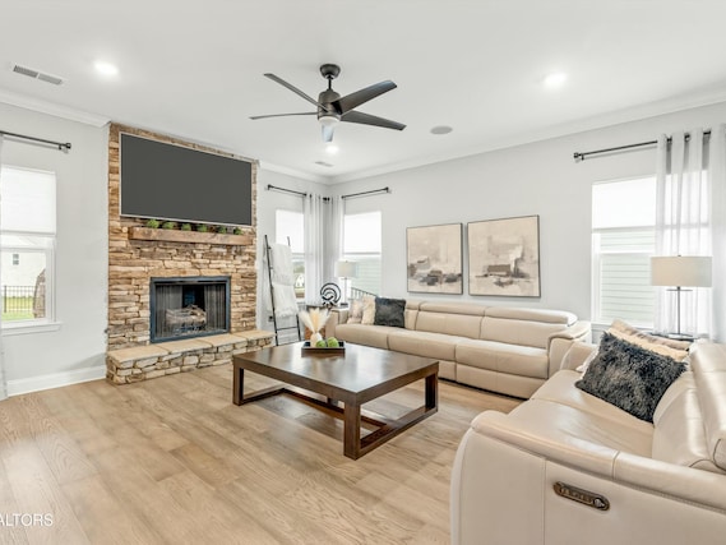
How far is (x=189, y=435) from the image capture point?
2740 mm

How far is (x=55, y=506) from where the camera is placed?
1925 millimetres

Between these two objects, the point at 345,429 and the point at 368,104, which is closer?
the point at 345,429

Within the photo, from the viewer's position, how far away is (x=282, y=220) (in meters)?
6.28

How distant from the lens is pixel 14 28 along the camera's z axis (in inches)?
101

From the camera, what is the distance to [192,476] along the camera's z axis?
2.22 meters

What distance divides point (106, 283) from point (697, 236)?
19.6ft

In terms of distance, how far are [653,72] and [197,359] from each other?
5.26 m

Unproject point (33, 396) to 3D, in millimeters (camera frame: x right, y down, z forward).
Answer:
(-3121, 1172, 3522)

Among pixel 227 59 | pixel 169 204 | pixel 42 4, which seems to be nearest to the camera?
pixel 42 4

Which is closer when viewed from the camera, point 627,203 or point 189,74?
point 189,74

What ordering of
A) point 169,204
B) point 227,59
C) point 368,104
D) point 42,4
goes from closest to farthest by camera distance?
point 42,4
point 227,59
point 368,104
point 169,204

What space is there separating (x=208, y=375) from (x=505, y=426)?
3.65 metres

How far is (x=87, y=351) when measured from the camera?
160 inches

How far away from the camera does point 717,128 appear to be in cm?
363

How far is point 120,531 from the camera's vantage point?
1.76 m

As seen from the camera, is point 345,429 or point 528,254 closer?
point 345,429

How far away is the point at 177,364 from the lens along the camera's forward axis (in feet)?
14.1

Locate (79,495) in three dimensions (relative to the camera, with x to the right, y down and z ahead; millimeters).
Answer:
(-1528, 1202, 2014)

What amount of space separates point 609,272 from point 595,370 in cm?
237

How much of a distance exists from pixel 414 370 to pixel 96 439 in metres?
2.35

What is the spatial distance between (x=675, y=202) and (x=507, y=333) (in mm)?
2003

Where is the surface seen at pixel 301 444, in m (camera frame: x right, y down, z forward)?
(-0.43, 1.19, 2.66)
